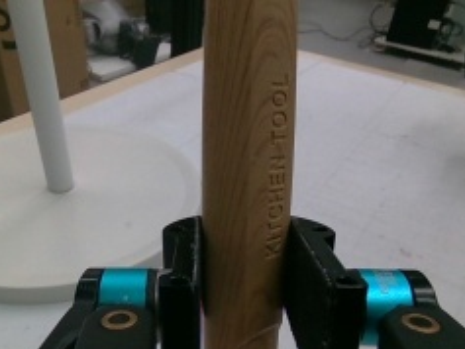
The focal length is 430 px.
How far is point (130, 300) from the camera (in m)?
0.079
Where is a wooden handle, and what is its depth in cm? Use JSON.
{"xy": [248, 24], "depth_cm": 8.3}
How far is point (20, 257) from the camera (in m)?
0.253
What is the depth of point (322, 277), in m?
0.074
